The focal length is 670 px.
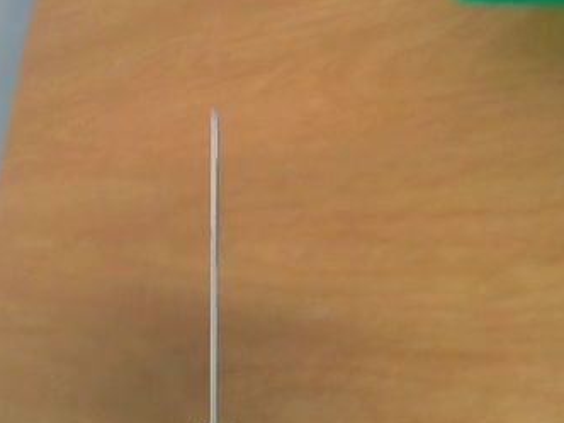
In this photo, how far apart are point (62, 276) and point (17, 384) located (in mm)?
108

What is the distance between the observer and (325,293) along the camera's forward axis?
37.2 centimetres

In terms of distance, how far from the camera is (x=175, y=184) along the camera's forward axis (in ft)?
1.579

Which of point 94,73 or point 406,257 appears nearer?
point 406,257

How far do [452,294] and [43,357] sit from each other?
1.215 ft

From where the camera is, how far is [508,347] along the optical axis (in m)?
0.301

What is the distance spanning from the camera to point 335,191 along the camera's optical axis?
385 mm

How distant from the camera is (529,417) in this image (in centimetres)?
28.9

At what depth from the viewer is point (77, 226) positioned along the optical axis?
0.559 m

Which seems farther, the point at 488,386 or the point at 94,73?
the point at 94,73

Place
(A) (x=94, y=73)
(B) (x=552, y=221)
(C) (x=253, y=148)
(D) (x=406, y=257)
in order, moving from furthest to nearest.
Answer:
(A) (x=94, y=73) → (C) (x=253, y=148) → (D) (x=406, y=257) → (B) (x=552, y=221)

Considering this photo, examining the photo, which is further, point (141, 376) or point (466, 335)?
point (141, 376)

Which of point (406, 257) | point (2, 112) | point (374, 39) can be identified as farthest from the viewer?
point (2, 112)

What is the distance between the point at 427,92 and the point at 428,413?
0.162 meters

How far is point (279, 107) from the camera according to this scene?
0.430 m

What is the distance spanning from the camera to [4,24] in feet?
2.526

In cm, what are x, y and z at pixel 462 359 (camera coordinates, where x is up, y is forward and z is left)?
(-6.8, 31.3, -8.2)

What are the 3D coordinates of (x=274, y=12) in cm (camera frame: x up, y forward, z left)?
(13.3, 45.3, 0.6)

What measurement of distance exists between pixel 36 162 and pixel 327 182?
363 millimetres

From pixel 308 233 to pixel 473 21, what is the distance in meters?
0.141

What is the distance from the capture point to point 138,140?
0.526 metres

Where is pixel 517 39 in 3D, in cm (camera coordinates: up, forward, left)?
(8.2, 33.4, -11.1)

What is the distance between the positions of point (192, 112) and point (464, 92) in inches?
8.31
